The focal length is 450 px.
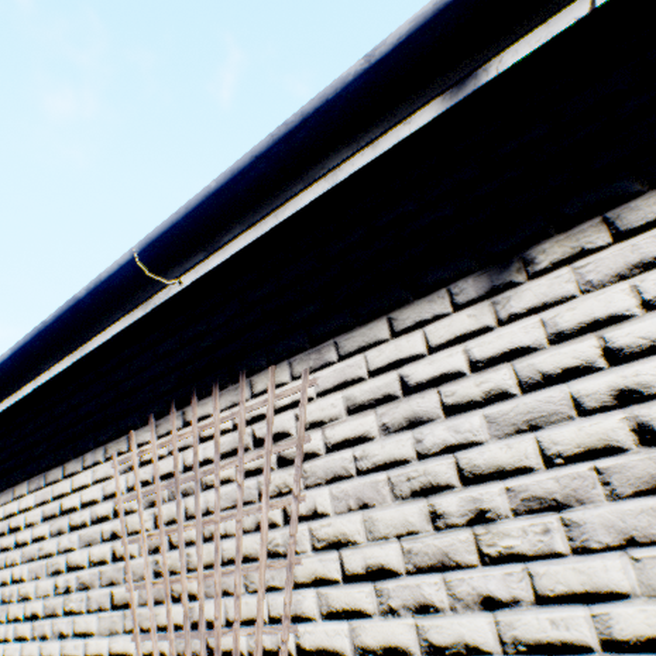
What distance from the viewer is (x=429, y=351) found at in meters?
1.62

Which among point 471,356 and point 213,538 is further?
point 213,538

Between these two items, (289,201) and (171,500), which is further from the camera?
(171,500)

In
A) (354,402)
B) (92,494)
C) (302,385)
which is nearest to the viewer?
(354,402)

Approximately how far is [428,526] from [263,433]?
858mm

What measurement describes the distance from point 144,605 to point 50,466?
58.8 inches

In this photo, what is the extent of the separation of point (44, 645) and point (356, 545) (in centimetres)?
234

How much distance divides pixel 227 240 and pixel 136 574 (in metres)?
1.76

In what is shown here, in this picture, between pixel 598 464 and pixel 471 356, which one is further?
pixel 471 356

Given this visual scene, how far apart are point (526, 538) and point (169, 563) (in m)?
1.68

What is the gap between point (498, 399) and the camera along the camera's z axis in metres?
1.42

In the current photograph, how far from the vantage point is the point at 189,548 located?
2.05 m

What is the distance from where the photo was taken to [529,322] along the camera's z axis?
1.44m

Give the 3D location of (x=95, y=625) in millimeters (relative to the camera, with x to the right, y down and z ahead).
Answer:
(-1261, 1616, 2310)

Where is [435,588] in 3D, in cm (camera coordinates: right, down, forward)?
(34, 83, 135)

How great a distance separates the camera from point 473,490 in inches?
54.1

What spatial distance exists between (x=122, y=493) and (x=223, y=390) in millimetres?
949

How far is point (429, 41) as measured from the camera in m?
1.50

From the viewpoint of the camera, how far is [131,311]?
2575 millimetres

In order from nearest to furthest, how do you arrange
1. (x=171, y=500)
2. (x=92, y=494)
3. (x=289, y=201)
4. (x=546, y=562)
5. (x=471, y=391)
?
(x=546, y=562) → (x=471, y=391) → (x=289, y=201) → (x=171, y=500) → (x=92, y=494)

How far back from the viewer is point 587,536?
45.6 inches

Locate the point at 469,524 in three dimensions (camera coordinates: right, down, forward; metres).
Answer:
(0.44, 0.62, 1.35)

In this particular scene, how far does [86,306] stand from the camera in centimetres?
249
